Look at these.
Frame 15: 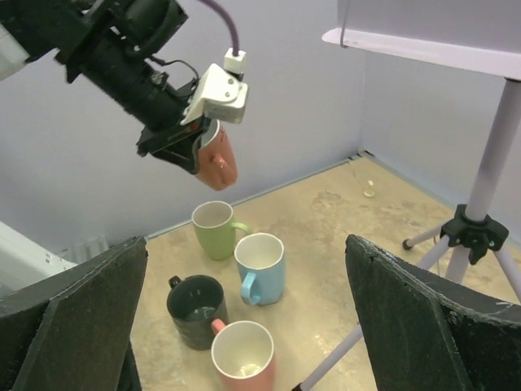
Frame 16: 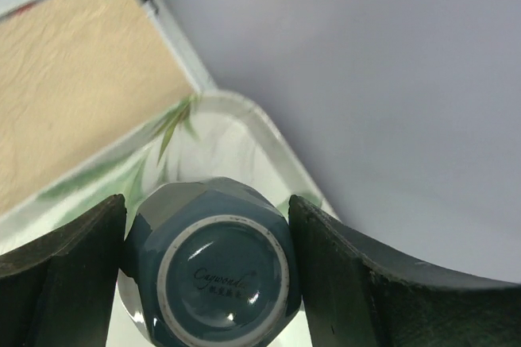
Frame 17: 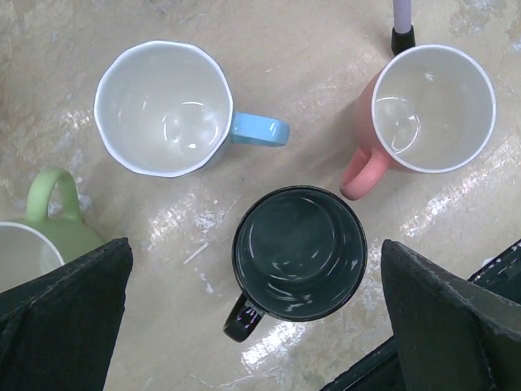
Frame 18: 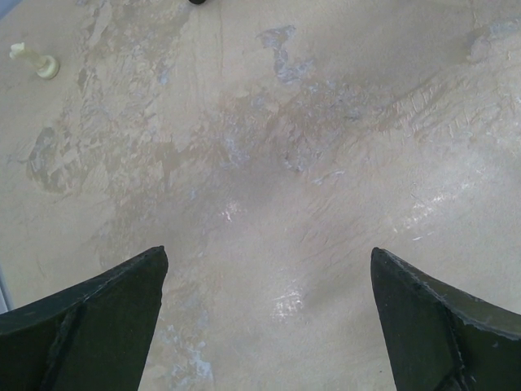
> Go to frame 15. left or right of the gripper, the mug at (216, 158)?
left
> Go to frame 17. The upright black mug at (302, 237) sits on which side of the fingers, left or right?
right
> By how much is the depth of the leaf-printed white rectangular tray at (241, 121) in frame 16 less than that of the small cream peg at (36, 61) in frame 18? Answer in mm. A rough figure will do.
107 mm
